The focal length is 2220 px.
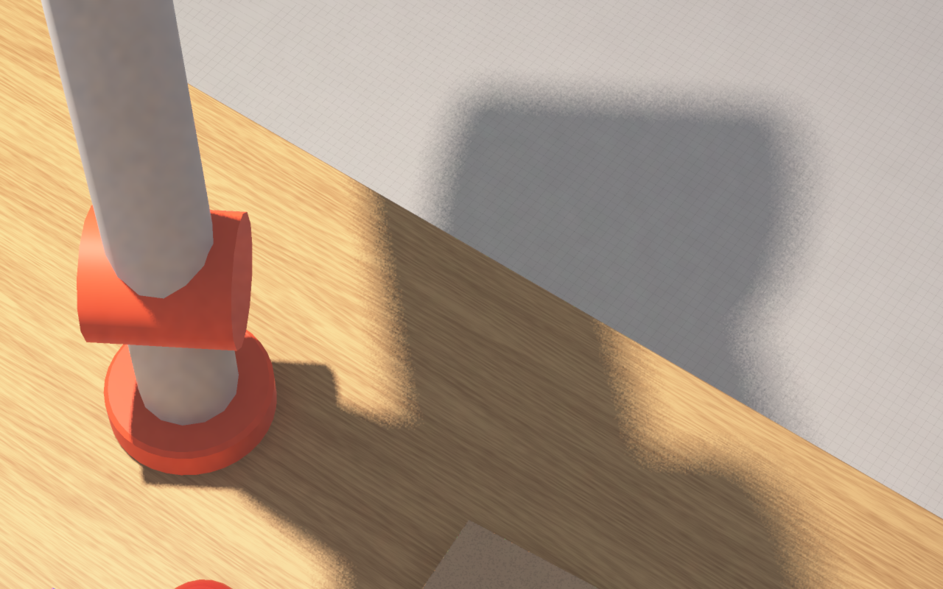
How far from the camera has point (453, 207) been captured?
278.9cm

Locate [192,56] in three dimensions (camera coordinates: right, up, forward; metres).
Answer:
(-0.367, 0.314, 2.927)

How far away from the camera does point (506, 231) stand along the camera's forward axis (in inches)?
108.97

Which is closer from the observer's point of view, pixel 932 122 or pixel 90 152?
pixel 90 152

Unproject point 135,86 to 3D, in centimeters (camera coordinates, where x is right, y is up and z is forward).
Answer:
(-22.1, 13.7, 145.9)

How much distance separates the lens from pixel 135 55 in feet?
4.705

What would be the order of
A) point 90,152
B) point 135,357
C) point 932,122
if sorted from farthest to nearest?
1. point 932,122
2. point 135,357
3. point 90,152

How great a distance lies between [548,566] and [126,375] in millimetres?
388

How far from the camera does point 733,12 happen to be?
9.736 feet

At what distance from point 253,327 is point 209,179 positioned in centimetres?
16.8

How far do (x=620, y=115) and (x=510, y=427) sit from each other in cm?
107.8

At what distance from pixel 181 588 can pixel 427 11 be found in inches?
55.49

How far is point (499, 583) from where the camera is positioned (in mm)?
1754

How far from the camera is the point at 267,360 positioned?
1.859m

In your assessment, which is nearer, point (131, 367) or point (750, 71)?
point (131, 367)

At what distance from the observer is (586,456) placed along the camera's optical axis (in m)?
1.845

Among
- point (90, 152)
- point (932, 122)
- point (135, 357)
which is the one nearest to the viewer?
point (90, 152)

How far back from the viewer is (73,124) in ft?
5.018

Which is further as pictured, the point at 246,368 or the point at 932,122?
the point at 932,122

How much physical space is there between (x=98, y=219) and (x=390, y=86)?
1.308 metres

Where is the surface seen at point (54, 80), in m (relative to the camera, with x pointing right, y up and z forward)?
(-0.389, 0.199, 2.071)

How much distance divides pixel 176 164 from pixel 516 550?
0.441 metres

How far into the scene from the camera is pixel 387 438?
1.855m
